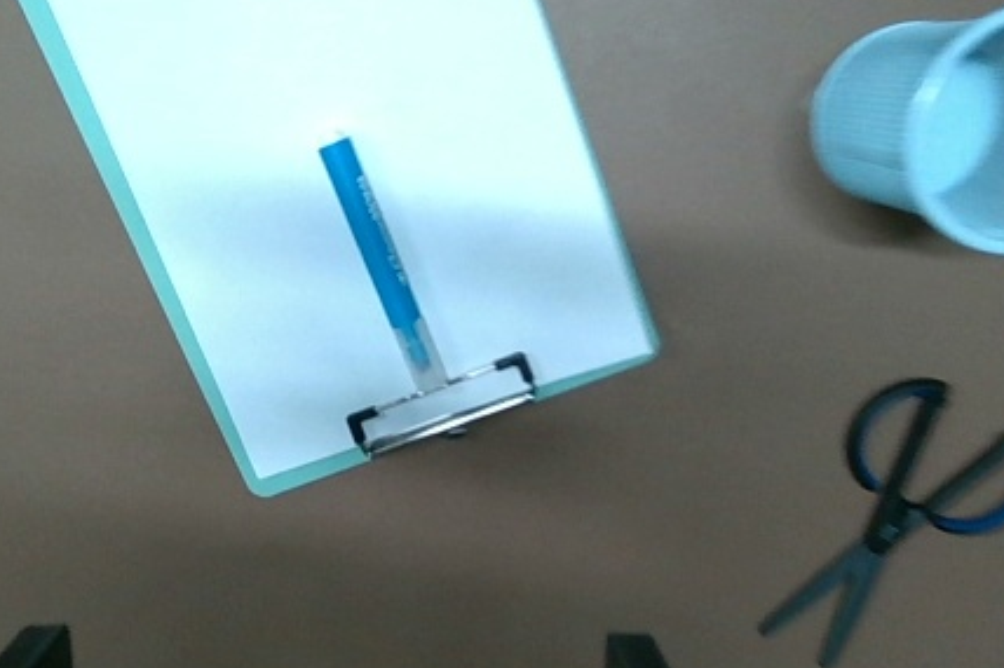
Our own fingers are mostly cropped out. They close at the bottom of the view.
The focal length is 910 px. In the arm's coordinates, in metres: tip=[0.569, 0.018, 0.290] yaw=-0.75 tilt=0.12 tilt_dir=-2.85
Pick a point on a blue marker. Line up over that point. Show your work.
Blue marker: at (341, 162)
Going straight down, the gripper lands at: (414, 318)
Gap right in the picture ≈ -0.033 m
Gap up in the picture ≈ 0.075 m
Picture right, in the arm's axes = (cos(yaw), sin(yaw)) = (cos(-0.75), sin(-0.75)) = (0.732, -0.682)
Picture up, in the arm's axes = (-sin(yaw), cos(yaw)) = (0.682, 0.732)
Move = gap right × picture right + gap up × picture up = -0.033 × (0.732, -0.682) + 0.075 × (0.682, 0.732) = (0.027, 0.077) m
New position = tip + move = (0.569, 0.018) + (0.027, 0.077) = (0.596, 0.095) m
Distance to move = √(0.027² + 0.077²) = 0.082 m
Lined up already (within 0.02 m)? 0.082 ≥ 0.02, so no
